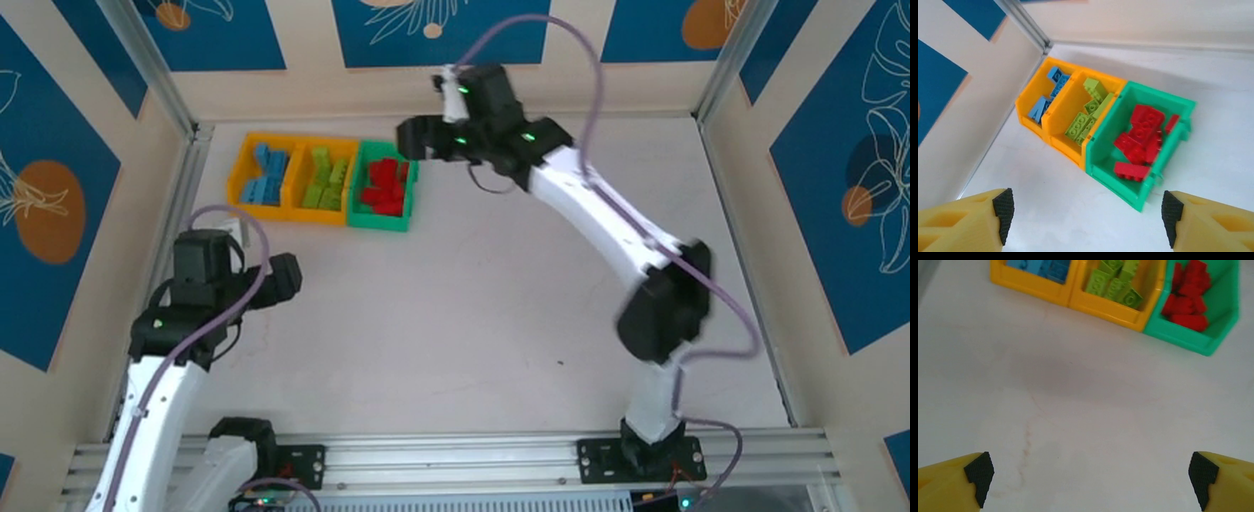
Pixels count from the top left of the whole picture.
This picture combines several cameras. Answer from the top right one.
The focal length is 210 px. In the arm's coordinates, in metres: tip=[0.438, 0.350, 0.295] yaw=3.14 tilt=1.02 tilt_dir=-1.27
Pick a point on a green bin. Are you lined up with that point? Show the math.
Green bin: pixel (1116, 182)
Spot straight below the gripper: (1167, 224)
Gap right in the picture ≈ -0.063 m
Gap up in the picture ≈ 0.063 m
Picture right, in the arm's axes = (cos(yaw), sin(yaw)) = (cos(3.14), sin(3.14)) = (-1.000, 0.002)
Picture up, in the arm's axes = (-sin(yaw), cos(yaw)) = (-0.002, -1.000)
Move = gap right × picture right + gap up × picture up = -0.063 × (-1.000, 0.002) + 0.063 × (-0.002, -1.000) = (0.063, -0.063) m
New position = tip + move = (0.438, 0.350) + (0.063, -0.063) = (0.501, 0.287) m
Length of the move = √(0.063² + (-0.063)²) = 0.089 m
Lined up (within 0.02 m)? 0.089 ≥ 0.02, so no
